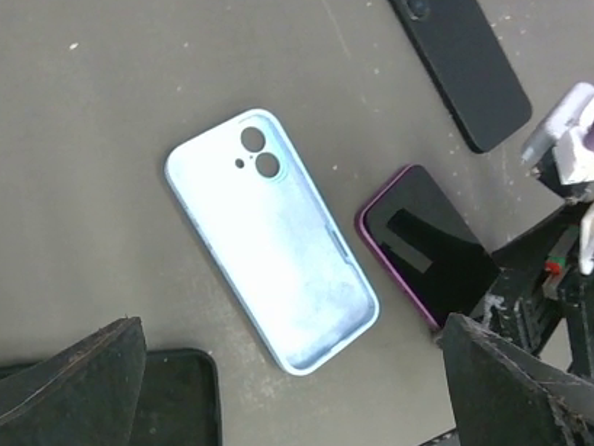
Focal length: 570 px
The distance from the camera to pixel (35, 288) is 28.5 centimetres.
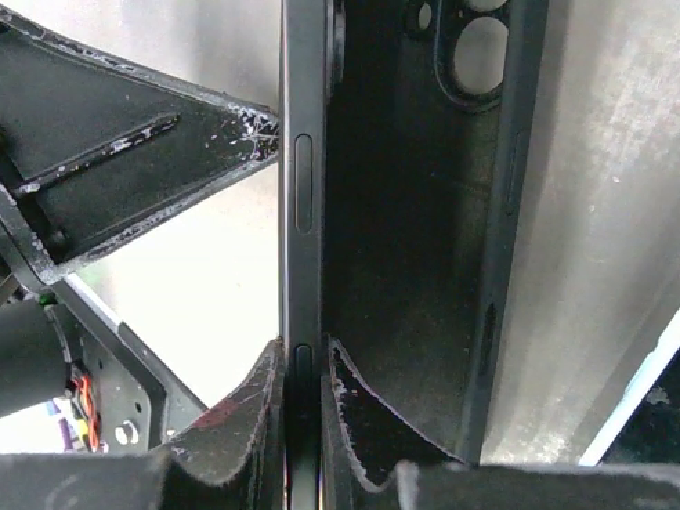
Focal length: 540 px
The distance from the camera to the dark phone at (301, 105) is 9.8 centimetres.
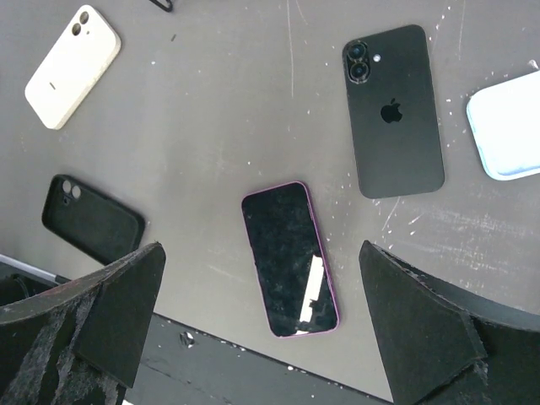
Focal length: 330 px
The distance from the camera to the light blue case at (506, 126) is 26.6 centimetres.
